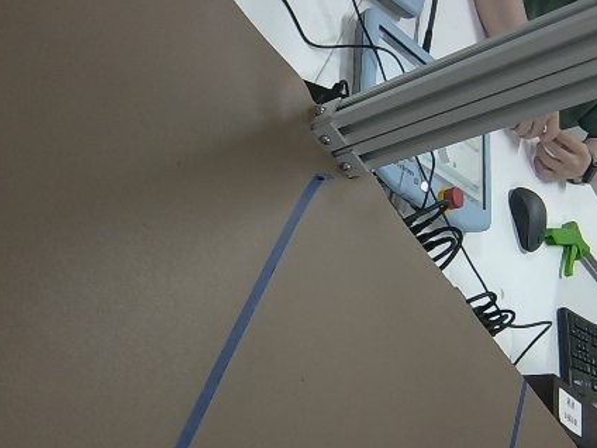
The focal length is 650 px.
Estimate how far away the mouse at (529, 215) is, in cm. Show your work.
True size ≈ 10.1 cm
Edge pixels: (522, 188), (538, 246)
Apparent size = √((538 - 522)² + (246 - 188)²) = 60 px
Depth = focal length × true size / apparent size = 650 × 10.1 / 60 = 109.4 cm
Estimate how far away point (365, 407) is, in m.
0.559
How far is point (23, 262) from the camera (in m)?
0.364
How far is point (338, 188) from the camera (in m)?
0.582
